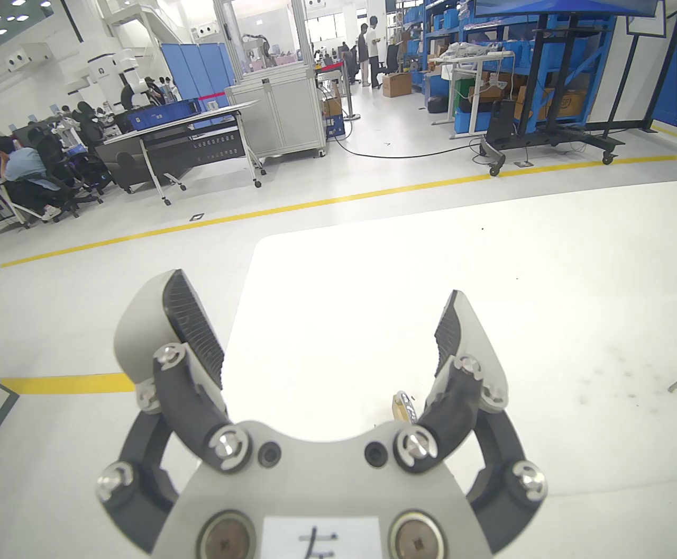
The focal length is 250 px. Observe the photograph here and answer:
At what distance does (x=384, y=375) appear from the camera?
0.290 m

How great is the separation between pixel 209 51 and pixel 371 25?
352.2cm

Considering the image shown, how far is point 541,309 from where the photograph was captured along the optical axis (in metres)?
0.308

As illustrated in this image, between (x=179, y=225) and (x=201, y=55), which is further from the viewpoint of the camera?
(x=201, y=55)

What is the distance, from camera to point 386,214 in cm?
194.0

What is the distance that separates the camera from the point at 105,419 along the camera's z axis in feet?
3.576

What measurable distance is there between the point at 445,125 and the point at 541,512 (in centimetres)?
394.1

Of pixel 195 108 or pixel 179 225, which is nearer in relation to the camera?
pixel 179 225

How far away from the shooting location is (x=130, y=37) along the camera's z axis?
395.5 centimetres

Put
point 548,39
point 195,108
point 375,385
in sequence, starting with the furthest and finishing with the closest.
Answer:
1. point 195,108
2. point 548,39
3. point 375,385

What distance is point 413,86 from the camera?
496.9 cm

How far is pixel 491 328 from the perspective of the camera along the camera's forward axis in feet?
0.996

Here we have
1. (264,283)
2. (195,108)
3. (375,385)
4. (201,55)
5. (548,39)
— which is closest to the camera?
(375,385)

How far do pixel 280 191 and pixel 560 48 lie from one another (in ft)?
8.991

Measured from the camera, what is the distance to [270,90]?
2839 mm

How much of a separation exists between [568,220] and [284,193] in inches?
95.48

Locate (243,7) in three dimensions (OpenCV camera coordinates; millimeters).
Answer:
(-1121, -3595, 3052)

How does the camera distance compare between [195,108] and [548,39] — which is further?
[195,108]

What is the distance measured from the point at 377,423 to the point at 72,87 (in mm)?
6492

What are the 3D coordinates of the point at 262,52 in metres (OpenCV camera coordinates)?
(-0.819, -2.831, 2.991)

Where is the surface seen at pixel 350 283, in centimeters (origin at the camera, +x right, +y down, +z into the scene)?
(3.6, 0.5, 40.1)

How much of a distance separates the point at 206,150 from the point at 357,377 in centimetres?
336.2

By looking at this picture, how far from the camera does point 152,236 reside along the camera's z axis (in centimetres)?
232.8
